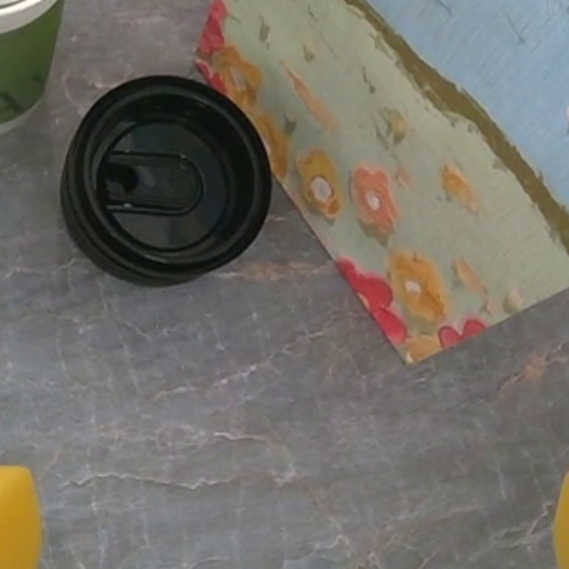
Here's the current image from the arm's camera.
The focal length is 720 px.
If the lid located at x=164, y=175 were knocked straight sideways toward the closer of the photo's left and right edges, which edge would it head for, right or left? Answer: left
Does the lid come after or before the image centre in a right-to-left scan? Answer: after
